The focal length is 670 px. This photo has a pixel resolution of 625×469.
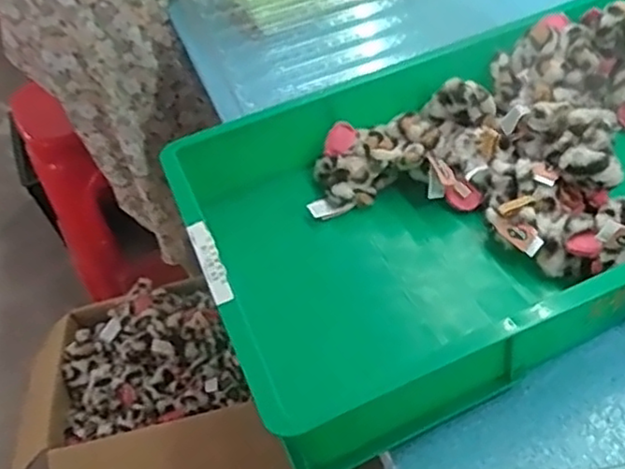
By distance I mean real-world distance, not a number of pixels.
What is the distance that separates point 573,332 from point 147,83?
35.88 inches

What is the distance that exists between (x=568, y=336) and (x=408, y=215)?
218 millimetres

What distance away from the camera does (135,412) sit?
42.44 inches

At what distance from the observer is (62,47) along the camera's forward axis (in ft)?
3.73

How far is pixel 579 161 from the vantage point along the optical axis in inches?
21.69

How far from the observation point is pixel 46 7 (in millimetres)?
1086

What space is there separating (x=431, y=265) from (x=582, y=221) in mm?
145

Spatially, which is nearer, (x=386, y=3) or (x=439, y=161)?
(x=439, y=161)

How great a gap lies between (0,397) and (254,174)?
1236mm

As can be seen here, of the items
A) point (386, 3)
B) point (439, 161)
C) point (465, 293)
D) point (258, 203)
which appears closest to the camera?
point (465, 293)

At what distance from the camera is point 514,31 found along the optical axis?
71.6 cm

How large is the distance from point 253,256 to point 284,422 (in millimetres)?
233

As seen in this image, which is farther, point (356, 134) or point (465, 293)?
point (356, 134)

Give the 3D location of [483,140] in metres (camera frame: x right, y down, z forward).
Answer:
(0.163, -0.089, 0.618)

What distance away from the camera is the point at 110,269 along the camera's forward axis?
63.28 inches

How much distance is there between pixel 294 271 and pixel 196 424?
534mm

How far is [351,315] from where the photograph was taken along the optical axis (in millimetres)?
549

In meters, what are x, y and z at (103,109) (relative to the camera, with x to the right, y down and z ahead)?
(-0.343, -0.208, 1.197)

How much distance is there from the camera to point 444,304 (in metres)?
0.56

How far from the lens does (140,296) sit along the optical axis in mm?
1233

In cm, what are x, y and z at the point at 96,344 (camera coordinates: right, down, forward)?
(-35.5, 18.7, 119.6)

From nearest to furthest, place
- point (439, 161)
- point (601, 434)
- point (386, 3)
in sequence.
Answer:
point (601, 434), point (439, 161), point (386, 3)

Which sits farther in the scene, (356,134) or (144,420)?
(144,420)
